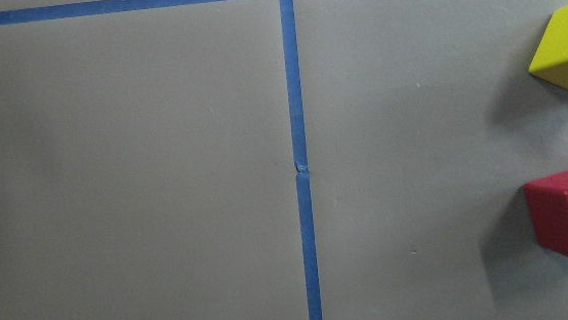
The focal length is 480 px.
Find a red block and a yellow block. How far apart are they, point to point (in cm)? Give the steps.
Red block: at (548, 194), depth ≈ 31.9 cm
Yellow block: at (550, 66), depth ≈ 31.8 cm
Difference in the image plane ≈ 8.6 cm
Depth difference = 31.9 - 31.8 = 0.1 cm
Distance = sqrt(difference in the image plane^2 + depth difference^2) = sqrt(8.6^2 + 0.1^2) = 8.6 cm
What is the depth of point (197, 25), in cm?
35.0
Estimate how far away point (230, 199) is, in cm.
35.5
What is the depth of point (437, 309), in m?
0.355
